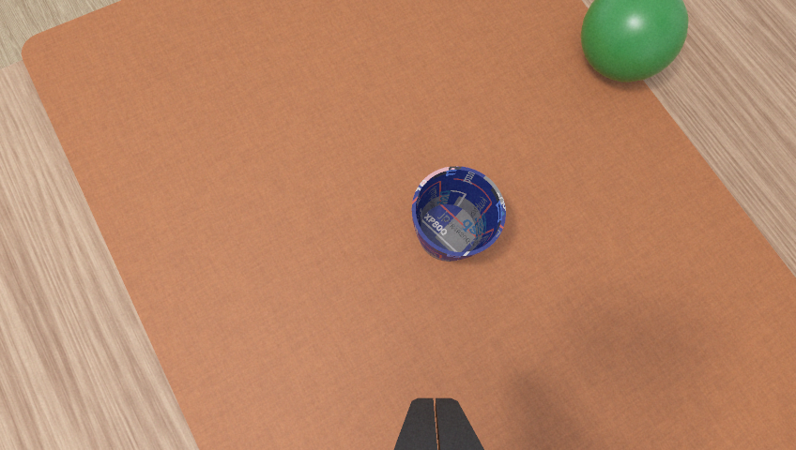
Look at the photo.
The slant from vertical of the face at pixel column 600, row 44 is 13 deg.
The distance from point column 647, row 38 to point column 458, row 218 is 16.2 cm.
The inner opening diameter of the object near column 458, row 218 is 5.0 cm.
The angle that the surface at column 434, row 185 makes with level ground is 82 deg.
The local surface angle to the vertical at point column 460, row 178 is 8 deg.
